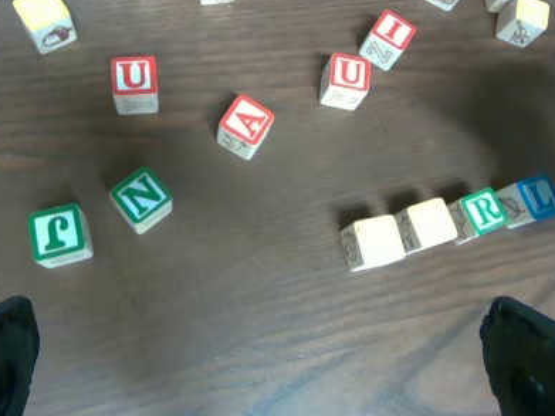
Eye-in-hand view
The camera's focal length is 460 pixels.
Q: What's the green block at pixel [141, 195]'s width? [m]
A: Close to 0.031 m.
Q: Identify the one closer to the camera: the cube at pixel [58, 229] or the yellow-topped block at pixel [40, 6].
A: Closer: the cube
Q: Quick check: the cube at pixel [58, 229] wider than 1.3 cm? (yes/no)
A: yes
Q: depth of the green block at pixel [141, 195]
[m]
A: Depth: 0.289 m.
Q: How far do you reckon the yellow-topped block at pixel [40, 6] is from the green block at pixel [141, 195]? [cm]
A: They're about 15.7 cm apart.
